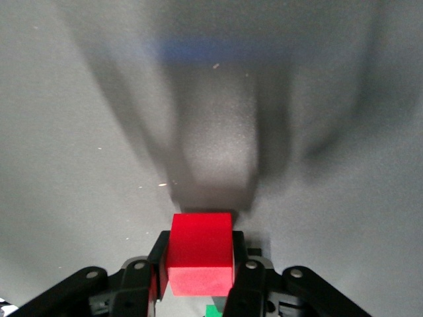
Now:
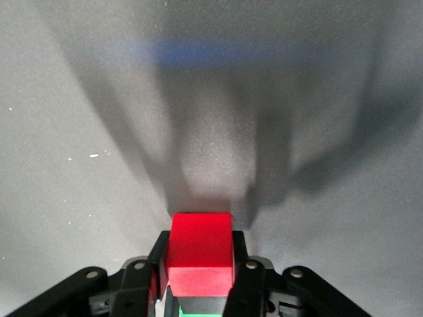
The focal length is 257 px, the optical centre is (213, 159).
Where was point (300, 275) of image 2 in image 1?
on the gripper
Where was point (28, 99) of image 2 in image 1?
[116, 142]
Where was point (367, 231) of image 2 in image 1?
[399, 249]
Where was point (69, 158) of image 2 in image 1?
[140, 187]
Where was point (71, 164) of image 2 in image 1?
[141, 191]
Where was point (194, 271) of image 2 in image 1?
moved
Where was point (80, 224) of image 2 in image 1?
[137, 240]
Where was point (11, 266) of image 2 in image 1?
[65, 274]
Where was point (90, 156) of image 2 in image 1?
[159, 185]
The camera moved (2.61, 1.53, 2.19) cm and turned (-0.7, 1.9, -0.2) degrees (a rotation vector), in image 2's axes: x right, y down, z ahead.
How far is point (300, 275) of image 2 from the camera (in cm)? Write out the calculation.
Match in image 1: it moves with the camera, so can't triangulate
Depth by eye ≈ 10.6 cm
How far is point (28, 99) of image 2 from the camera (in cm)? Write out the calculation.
Match in image 1: (116, 142)
Lens distortion: small
Corrected for the turn = (116, 142) rotated by (0.7, -1.9, 0.2) degrees = (106, 138)
Disparity in x = 106 − 28 = 78 px
Pixels from centre = 106 − 213 = -107 px
Depth = (focal length × move right − pixels from centre × move ahead) / disparity = (257 × 2.61 − (-107) × 2.19) / 78 = (670.77 − (-234.33)) / 78 = 905.1 / 78 = 11.6 cm
